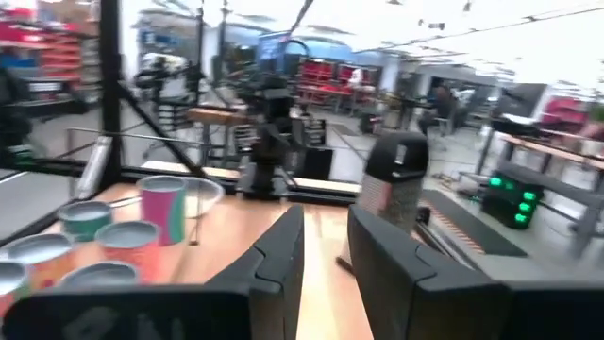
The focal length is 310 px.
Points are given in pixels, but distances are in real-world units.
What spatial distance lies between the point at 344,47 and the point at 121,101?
14.744ft

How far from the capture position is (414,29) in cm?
451.4

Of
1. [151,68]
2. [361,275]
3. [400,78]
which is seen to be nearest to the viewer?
[361,275]

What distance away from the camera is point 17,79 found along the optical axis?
0.696 meters

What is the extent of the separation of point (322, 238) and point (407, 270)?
56.3 cm

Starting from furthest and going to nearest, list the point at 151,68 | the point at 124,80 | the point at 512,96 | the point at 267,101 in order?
the point at 512,96 → the point at 151,68 → the point at 124,80 → the point at 267,101

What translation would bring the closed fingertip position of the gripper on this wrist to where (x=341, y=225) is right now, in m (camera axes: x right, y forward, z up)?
(0.080, 0.577, -0.106)

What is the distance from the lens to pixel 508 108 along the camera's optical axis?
367.7 cm

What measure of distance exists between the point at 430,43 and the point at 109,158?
15.923 feet

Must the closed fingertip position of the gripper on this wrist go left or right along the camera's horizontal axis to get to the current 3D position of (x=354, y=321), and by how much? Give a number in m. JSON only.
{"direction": "right", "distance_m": 0.062}

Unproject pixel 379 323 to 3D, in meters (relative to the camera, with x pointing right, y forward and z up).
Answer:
(0.020, 0.077, -0.039)

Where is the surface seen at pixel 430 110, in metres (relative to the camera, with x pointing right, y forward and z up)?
(2.005, 4.685, 0.910)

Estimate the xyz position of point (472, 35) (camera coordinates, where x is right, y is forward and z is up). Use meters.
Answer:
(2.458, 4.328, 1.927)

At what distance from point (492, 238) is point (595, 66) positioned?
2623 mm

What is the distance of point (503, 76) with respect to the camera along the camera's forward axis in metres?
4.293

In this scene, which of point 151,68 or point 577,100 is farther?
point 577,100

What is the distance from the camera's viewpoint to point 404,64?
4647mm

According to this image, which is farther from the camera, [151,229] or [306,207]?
[306,207]

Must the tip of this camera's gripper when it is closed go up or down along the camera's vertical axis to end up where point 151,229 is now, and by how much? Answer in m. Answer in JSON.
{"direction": "down", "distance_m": 0.055}

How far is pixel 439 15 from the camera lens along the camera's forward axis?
4390mm

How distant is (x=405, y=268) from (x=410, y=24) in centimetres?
520.3

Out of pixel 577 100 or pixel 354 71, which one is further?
pixel 354 71

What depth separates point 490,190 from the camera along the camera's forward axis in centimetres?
327.4

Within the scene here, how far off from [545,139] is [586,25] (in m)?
1.614

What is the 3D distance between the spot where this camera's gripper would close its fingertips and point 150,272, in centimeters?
32.9

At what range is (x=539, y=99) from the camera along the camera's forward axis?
3.356m

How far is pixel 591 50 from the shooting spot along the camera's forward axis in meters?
3.522
